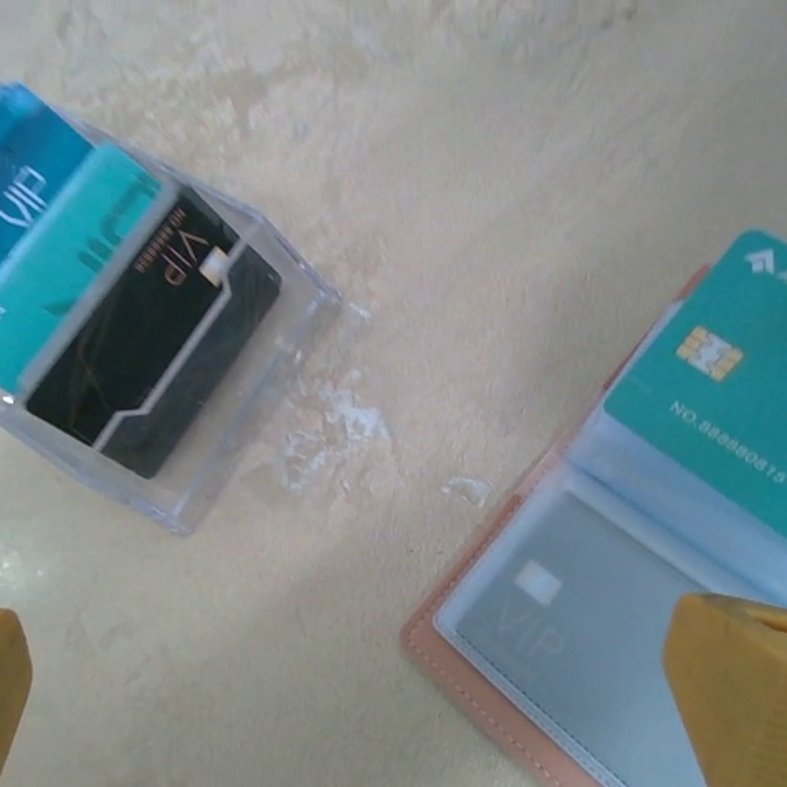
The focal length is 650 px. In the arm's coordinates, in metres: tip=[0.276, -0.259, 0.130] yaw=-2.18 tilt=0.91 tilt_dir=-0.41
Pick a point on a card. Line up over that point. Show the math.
Card: at (763, 389)
Going straight down, the gripper lands at: (429, 659)
Error right in the image ≈ 0.078 m
Error up in the image ≈ 0.046 m
Image right, in the arm's axes = (cos(yaw), sin(yaw)) = (cos(-2.18), sin(-2.18)) = (-0.572, -0.820)
Image up, in the arm's axes = (-sin(yaw), cos(yaw)) = (0.820, -0.572)
Move = error right × image right + error up × image up = 0.078 × (-0.572, -0.820) + 0.046 × (0.820, -0.572) = (-0.007, -0.090) m
Target = tip + move = (0.276, -0.259) + (-0.007, -0.090) = (0.269, -0.349) m
Length of the move = √((-0.007)² + (-0.090)²) = 0.090 m
Lined up before the move (within 0.02 m)? 0.090 ≥ 0.02, so no
